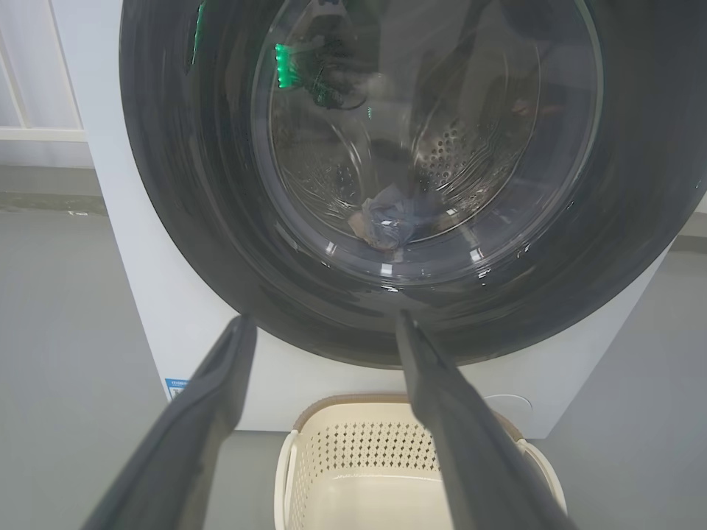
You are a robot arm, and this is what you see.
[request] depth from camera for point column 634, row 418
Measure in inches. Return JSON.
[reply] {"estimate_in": 28.2}
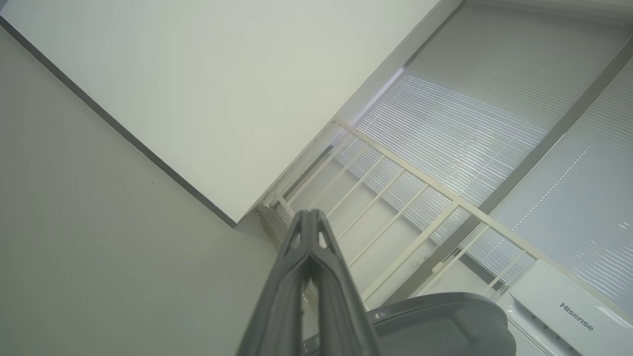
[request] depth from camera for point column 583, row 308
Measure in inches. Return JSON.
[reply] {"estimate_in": 17.7}
